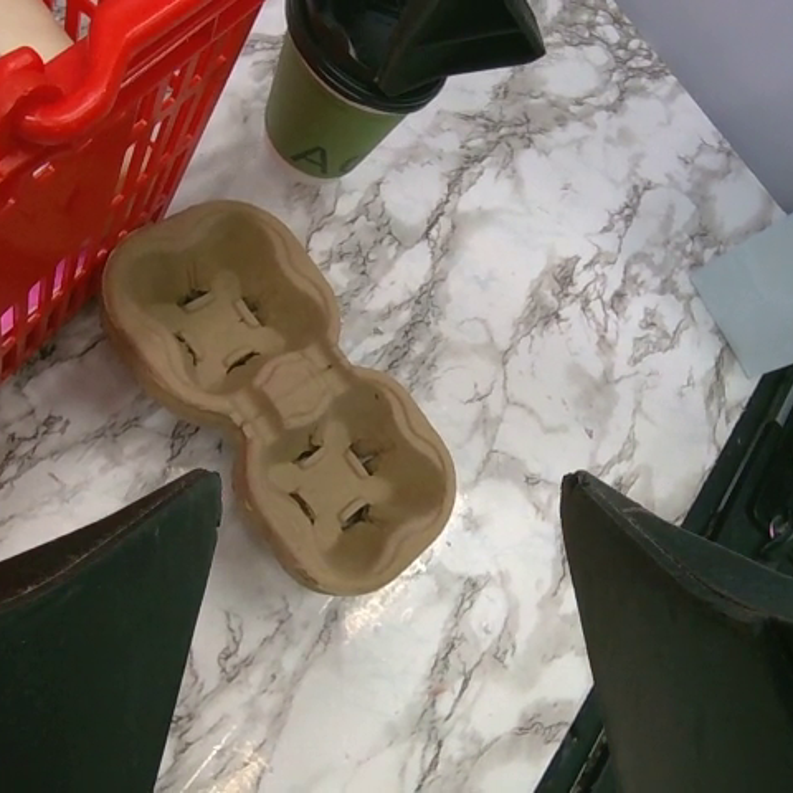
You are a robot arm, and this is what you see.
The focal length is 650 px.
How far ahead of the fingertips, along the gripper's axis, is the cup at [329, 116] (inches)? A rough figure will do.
10 inches
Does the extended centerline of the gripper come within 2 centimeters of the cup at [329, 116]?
No
